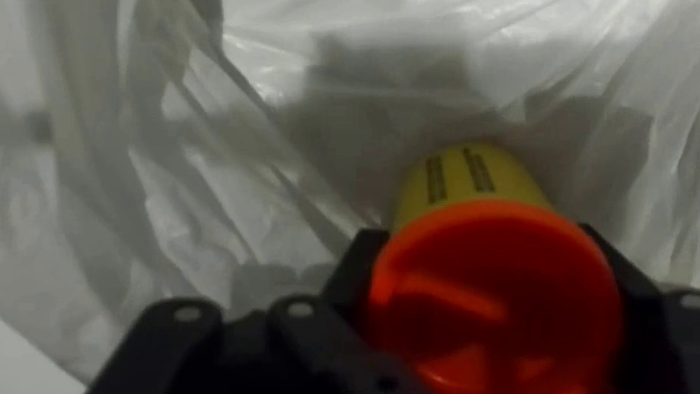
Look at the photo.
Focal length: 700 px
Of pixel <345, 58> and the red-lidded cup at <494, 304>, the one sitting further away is pixel <345, 58>.
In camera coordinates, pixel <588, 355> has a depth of 5.4 inches.
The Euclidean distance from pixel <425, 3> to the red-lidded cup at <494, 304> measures 2.8 inches.
